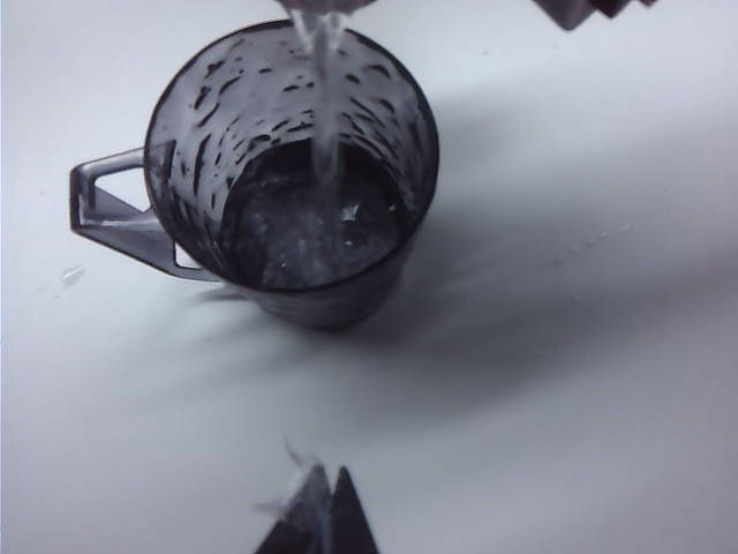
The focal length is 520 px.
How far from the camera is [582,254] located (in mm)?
235

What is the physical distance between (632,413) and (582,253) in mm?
71

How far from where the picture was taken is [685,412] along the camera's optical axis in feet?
0.730

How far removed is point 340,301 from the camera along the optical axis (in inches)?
6.05

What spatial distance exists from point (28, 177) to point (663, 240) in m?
0.285

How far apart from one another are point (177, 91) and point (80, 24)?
0.509ft

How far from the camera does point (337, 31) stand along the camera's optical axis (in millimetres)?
146

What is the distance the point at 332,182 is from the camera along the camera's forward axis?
227mm

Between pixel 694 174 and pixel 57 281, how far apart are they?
288mm

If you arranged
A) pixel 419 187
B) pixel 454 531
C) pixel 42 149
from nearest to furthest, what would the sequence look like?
1. pixel 419 187
2. pixel 454 531
3. pixel 42 149

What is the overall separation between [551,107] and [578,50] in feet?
0.113

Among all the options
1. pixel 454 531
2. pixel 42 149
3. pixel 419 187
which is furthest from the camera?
pixel 42 149

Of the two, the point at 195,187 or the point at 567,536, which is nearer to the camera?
the point at 195,187

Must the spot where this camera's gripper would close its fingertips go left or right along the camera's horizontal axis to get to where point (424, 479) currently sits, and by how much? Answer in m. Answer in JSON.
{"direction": "right", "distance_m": 0.028}

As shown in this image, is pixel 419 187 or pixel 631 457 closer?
pixel 419 187

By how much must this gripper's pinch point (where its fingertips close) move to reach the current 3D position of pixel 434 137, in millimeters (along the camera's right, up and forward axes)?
(24, 76, 46)

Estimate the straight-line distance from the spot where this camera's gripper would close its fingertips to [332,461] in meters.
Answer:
0.124

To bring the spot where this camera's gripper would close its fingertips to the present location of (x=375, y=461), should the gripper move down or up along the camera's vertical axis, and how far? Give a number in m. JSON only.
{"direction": "down", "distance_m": 0.037}

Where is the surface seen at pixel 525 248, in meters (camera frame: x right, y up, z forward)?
(0.065, 0.013, 0.234)

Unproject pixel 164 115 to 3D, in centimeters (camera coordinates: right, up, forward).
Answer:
(-5.7, 4.3, 14.0)

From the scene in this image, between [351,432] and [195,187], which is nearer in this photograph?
[195,187]

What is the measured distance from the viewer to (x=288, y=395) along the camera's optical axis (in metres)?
0.218

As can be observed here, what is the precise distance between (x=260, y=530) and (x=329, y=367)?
0.223ft

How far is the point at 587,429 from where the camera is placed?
21.9cm

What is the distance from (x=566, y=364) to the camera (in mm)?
225

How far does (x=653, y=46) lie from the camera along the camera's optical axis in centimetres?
25.8

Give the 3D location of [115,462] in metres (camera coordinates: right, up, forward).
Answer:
(-0.105, -0.073, 0.210)
